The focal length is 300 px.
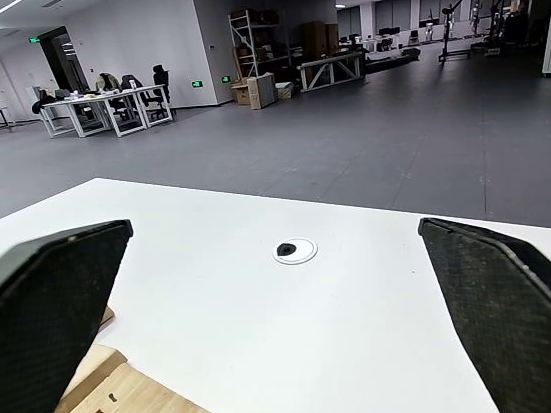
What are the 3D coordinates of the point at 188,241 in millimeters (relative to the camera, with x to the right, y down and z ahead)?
(-136, 55, 470)

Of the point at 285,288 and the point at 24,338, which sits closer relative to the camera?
the point at 24,338

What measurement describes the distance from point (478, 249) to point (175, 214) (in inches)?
21.56

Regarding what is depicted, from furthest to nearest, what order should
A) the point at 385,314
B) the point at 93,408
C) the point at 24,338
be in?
the point at 385,314, the point at 93,408, the point at 24,338

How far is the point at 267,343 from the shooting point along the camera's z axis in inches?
11.04

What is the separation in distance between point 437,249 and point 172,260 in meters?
0.396

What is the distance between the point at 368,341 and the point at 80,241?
0.258 m

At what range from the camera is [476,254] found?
7.2cm

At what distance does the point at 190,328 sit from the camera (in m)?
0.311

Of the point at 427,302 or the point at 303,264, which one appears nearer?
the point at 427,302

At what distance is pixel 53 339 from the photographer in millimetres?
61

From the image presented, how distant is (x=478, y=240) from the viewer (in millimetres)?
72

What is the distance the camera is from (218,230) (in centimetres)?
48.3

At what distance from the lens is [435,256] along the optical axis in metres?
0.091

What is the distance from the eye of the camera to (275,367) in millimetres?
257

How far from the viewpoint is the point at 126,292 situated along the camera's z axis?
38.2 centimetres

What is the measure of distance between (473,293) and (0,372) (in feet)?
0.315

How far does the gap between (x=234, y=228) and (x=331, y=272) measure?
188mm

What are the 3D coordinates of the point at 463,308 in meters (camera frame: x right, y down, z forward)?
(0.047, 0.026, 0.078)

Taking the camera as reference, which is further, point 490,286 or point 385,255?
point 385,255

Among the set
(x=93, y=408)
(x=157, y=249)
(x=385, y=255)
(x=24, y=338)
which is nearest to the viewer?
(x=24, y=338)

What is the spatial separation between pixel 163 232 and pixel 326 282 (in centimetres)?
30.2

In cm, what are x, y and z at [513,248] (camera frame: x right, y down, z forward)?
(5.0, 0.9, 6.5)
